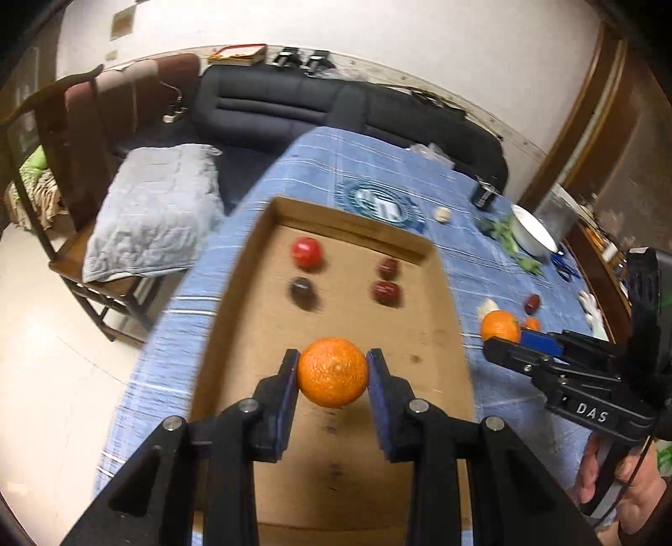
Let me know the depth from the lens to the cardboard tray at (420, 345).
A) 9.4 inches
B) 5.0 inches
A)
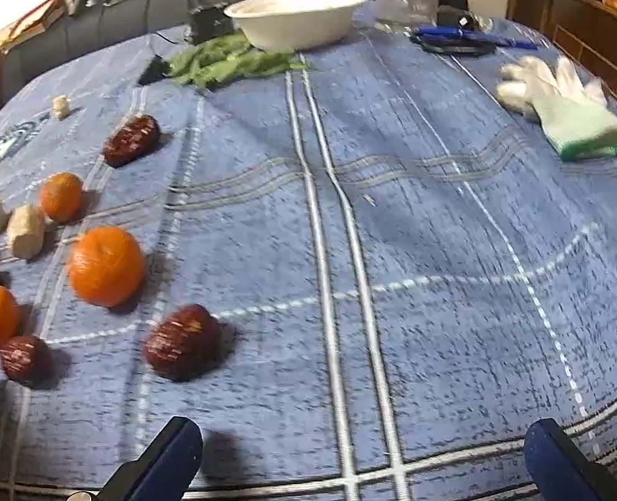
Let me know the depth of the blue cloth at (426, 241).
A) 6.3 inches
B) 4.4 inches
A)
